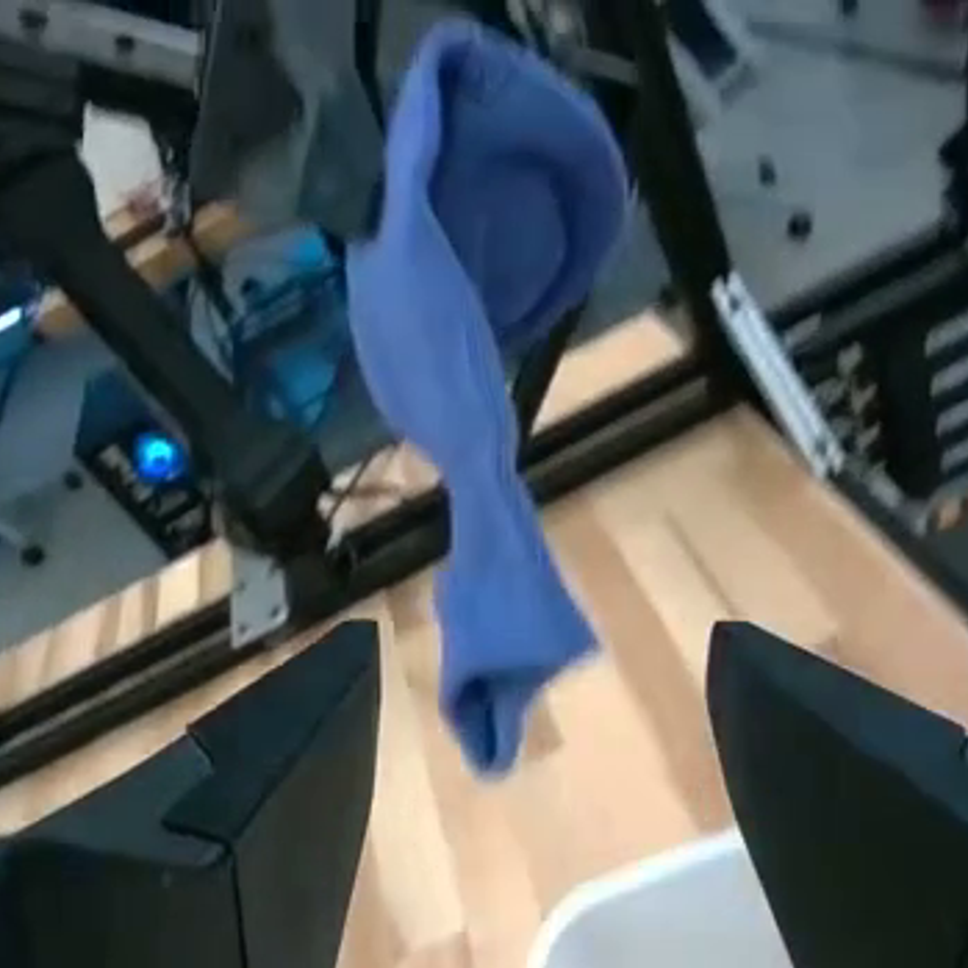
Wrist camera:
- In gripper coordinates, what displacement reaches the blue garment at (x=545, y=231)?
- right: 0.2 inches, up: 1.8 inches, forward: 3.7 inches
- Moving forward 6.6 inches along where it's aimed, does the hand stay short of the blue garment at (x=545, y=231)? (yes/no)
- no
